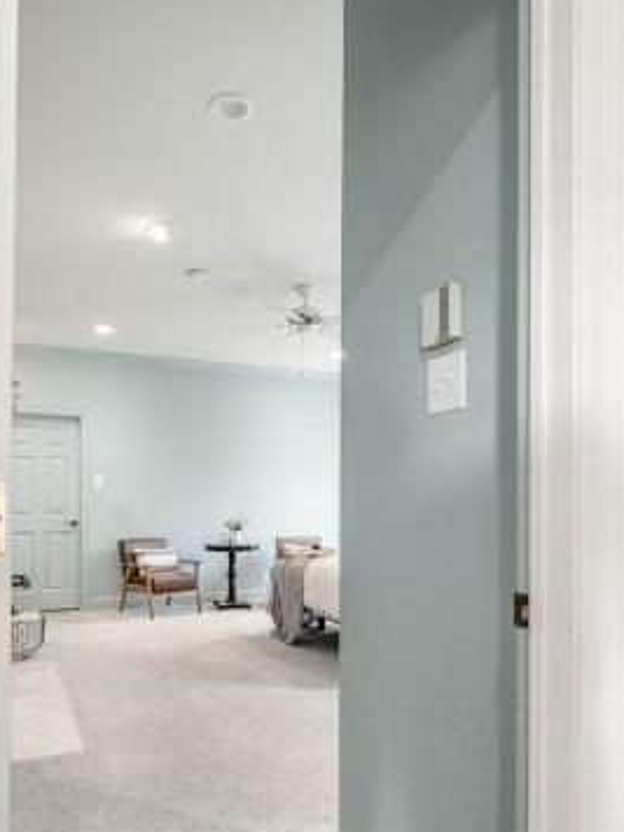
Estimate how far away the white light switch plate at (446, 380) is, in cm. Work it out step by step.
Edges: (446, 348), (447, 413)
True size ≈ 14.1 cm
Apparent size = sqrt((447 - 446)^2 + (413 - 348)^2) = 65 px
Focal length ≈ 700 px
Depth = focal length * true size / apparent size = 700 * 14.1 / 65 = 151.8 cm
